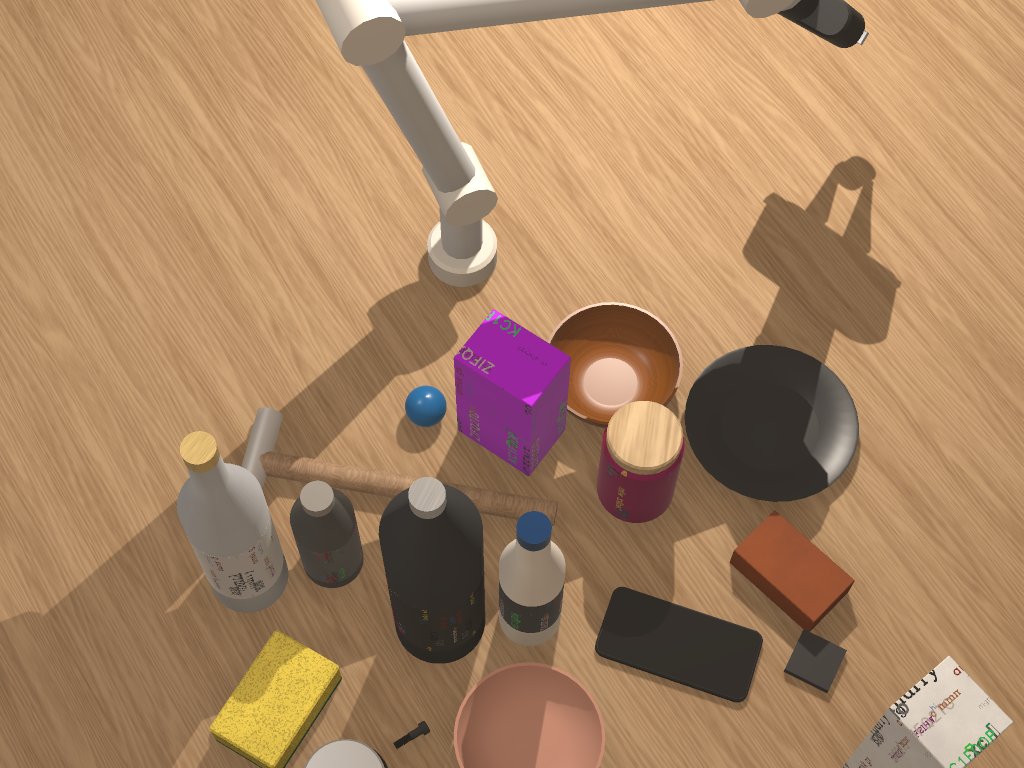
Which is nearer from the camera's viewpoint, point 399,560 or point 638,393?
point 399,560

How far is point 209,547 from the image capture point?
4.621 feet

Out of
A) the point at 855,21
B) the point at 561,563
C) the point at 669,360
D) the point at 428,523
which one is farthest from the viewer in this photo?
the point at 669,360

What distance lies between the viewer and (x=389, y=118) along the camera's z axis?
1.83m

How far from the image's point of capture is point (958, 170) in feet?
5.91

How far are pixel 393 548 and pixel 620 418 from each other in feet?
0.95

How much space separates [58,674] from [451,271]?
0.57 meters

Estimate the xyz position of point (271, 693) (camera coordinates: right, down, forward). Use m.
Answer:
(-0.223, 0.287, 1.487)

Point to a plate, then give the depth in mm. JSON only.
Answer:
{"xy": [771, 423], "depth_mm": 1653}

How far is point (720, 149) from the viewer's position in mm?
1814

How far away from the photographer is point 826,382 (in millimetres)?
1664

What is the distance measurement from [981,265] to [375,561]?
732mm

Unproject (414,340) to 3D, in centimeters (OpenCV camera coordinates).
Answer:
(-10.3, -4.6, 170.0)

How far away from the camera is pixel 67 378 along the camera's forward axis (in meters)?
1.68

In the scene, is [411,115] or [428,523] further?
[411,115]

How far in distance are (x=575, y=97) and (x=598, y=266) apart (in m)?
0.23

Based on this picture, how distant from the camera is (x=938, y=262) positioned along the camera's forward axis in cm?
174.7

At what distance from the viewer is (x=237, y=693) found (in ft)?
4.88

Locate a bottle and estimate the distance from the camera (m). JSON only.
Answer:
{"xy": [531, 582], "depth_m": 1.410}
